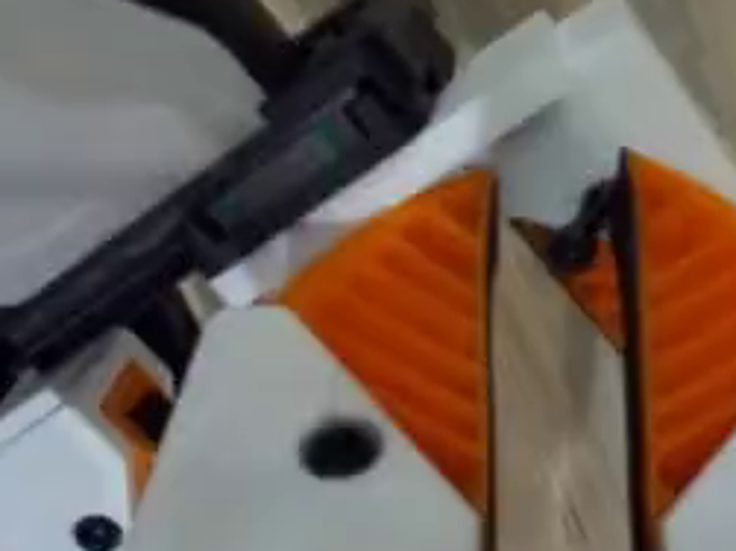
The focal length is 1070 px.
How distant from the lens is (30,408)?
0.708 ft

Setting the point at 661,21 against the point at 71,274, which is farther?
the point at 661,21

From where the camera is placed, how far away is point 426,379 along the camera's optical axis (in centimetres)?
12.9

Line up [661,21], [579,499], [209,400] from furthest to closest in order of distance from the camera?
[579,499] > [661,21] > [209,400]

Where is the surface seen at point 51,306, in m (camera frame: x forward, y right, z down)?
(0.202, -0.055, 0.005)

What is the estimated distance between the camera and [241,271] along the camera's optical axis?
18.9 cm

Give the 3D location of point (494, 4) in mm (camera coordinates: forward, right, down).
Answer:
(354, 42, -91)

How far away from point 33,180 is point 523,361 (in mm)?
280

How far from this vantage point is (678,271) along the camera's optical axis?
0.14 metres

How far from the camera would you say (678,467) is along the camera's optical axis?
11.6 centimetres

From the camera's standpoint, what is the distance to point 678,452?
0.386ft

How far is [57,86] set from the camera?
15.7 cm

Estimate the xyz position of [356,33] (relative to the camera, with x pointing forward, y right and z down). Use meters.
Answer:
(0.175, -0.002, -0.039)

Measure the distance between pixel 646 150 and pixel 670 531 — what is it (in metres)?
0.09

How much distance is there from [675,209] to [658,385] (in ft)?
0.12

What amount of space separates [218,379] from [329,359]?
0.043 ft

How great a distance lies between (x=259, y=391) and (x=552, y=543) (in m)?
0.36

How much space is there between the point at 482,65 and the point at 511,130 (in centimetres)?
1.2

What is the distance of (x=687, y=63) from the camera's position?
0.35m

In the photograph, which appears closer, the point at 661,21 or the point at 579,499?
the point at 661,21

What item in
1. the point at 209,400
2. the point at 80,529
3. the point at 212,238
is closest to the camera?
the point at 209,400

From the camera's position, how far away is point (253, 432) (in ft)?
0.41
